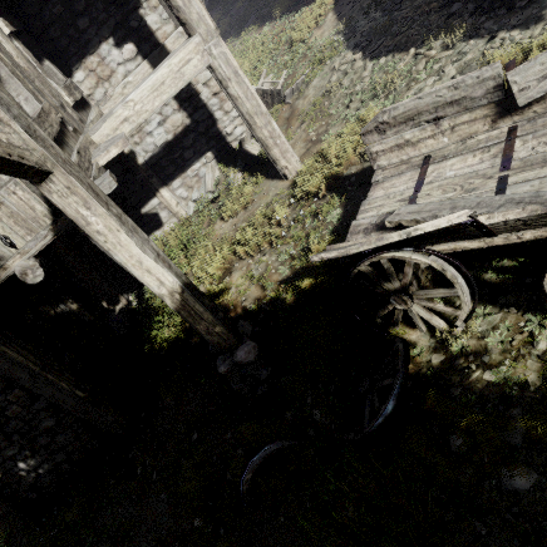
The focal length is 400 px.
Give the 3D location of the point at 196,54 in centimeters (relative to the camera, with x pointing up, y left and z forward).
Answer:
(328, 122, 637)

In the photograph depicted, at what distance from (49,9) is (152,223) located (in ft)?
14.4

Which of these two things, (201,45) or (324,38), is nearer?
(201,45)

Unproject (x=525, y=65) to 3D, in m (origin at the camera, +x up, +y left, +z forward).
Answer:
(1.77, -2.15, 3.99)

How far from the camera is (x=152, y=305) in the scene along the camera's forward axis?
8300 millimetres

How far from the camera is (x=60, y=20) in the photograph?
24.3 ft

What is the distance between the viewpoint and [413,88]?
23.2ft

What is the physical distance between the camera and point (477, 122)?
4523 mm

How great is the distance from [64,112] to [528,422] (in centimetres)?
703

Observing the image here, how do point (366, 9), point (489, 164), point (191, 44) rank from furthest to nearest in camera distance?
1. point (366, 9)
2. point (191, 44)
3. point (489, 164)

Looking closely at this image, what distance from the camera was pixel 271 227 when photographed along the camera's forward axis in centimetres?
728

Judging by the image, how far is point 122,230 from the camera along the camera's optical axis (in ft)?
11.7

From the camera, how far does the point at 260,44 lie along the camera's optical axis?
42.5ft

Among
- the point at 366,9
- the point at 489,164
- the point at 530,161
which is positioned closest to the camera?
the point at 530,161

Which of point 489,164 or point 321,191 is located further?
point 321,191

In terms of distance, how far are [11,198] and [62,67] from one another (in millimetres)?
4754

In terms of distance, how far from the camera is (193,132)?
29.6 ft

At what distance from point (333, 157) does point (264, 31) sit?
335 inches

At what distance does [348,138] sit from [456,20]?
2.53 metres

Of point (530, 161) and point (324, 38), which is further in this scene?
point (324, 38)

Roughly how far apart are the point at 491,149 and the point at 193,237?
6.03 meters

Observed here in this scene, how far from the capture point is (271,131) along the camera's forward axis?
7.26 m

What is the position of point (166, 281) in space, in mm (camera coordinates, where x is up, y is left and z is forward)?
(-94, 1095, 3957)
